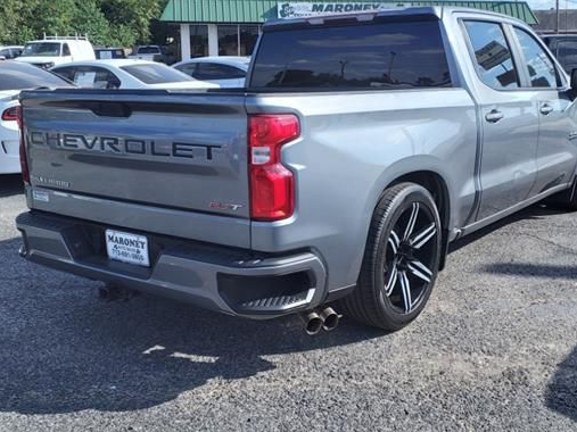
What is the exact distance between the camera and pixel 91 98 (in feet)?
11.5

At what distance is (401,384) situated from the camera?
339 cm

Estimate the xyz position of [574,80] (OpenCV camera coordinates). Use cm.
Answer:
(253, -120, 590)

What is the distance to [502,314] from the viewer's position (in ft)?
13.9

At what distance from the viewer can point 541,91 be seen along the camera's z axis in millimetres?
5345

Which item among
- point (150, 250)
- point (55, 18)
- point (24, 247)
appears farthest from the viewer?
point (55, 18)

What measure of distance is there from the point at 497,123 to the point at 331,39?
1.31 meters

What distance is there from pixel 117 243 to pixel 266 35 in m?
2.35

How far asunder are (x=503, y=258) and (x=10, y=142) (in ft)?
18.3

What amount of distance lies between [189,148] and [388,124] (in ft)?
3.58

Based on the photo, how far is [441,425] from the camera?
3022mm

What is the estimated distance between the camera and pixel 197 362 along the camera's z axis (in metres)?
3.70

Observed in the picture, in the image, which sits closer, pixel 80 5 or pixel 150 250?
pixel 150 250

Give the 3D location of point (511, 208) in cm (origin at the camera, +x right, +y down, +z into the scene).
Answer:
(176, -6, 525)

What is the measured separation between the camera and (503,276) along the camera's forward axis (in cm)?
494

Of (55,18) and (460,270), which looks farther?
(55,18)

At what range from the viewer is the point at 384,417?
10.2ft

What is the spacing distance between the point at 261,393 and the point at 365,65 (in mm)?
2449

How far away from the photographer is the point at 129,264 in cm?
351

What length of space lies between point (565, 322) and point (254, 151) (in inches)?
94.1

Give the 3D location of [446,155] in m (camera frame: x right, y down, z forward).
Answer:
(0.96, -0.37, 4.04)

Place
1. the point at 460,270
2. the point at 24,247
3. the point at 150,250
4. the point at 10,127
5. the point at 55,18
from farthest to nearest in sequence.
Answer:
the point at 55,18, the point at 10,127, the point at 460,270, the point at 24,247, the point at 150,250

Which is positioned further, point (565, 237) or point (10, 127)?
point (10, 127)
